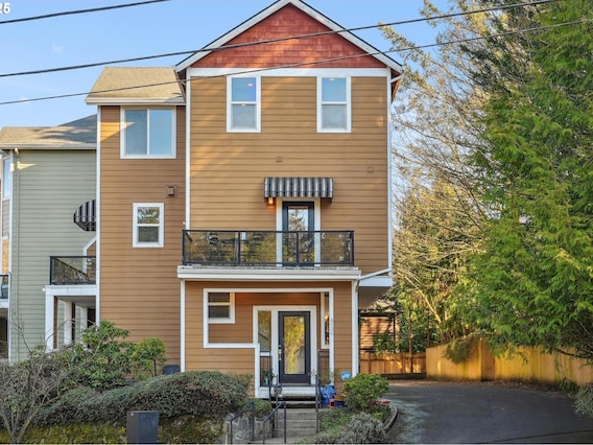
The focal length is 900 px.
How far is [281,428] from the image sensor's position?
67.9 feet

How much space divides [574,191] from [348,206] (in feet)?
29.2

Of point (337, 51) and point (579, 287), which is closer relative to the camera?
point (579, 287)

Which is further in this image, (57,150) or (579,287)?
(57,150)

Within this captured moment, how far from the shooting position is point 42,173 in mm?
29016

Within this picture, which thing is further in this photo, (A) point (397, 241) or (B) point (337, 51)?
(A) point (397, 241)

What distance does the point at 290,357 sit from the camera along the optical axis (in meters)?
24.5

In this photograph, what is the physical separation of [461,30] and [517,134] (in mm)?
10397

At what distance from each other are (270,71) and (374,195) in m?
4.40

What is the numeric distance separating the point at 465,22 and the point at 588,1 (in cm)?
992

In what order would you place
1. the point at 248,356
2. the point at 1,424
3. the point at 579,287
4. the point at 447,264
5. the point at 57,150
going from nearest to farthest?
the point at 579,287, the point at 1,424, the point at 248,356, the point at 57,150, the point at 447,264

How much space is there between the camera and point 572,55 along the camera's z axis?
17203 millimetres

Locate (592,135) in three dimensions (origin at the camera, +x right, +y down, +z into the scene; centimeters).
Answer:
(565, -166, 1713)

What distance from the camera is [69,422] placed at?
63.5 feet

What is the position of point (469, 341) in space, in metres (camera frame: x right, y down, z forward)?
(6.92, 4.75, 35.97)

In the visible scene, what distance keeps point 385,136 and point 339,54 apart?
8.44 ft

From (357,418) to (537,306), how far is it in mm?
4734

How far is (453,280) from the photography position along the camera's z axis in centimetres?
3784

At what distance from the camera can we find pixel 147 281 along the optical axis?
25562mm

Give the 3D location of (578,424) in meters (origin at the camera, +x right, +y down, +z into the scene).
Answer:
(6.30, 4.50, 20.02)

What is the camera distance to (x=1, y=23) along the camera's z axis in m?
15.2

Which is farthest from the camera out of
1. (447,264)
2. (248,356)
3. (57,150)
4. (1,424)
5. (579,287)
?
(447,264)

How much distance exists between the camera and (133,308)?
25438mm
